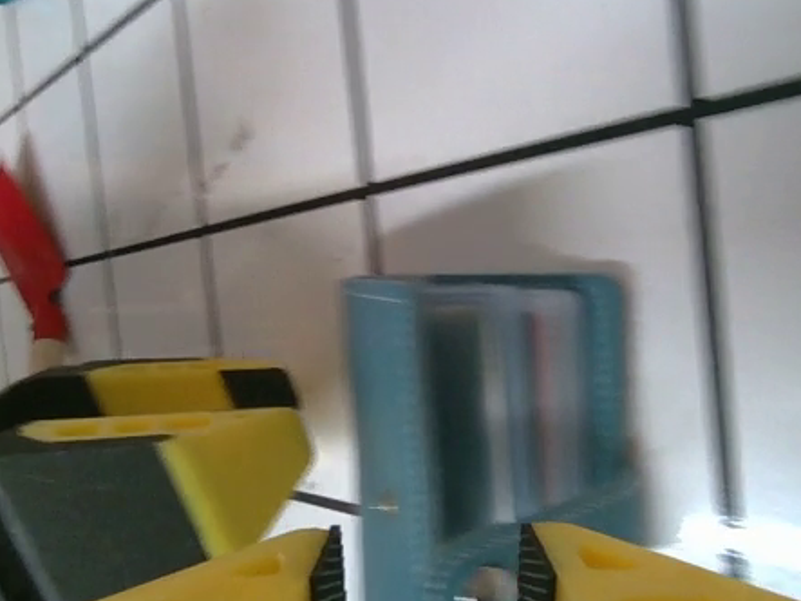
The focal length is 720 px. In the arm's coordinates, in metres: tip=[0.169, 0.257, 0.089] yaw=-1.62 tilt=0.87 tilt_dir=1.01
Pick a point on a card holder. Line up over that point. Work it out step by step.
Card holder: at (490, 386)
Going straight down, the gripper lands at: (703, 438)
Offset right in the image ≈ -0.045 m
Offset up in the image ≈ 0.008 m
Image right, in the arm's axes = (cos(yaw), sin(yaw)) = (cos(-1.62), sin(-1.62)) = (-0.049, -0.999)
Image up, in the arm's axes = (-sin(yaw), cos(yaw)) = (0.999, -0.049)
Move = offset right × image right + offset up × image up = -0.045 × (-0.049, -0.999) + 0.008 × (0.999, -0.049) = (0.010, 0.045) m
Target = tip + move = (0.169, 0.257) + (0.010, 0.045) = (0.179, 0.302) m
Distance to move = √(0.010² + 0.045²) = 0.046 m
Lined up before moving (within 0.02 m)? 0.046 ≥ 0.02, so no
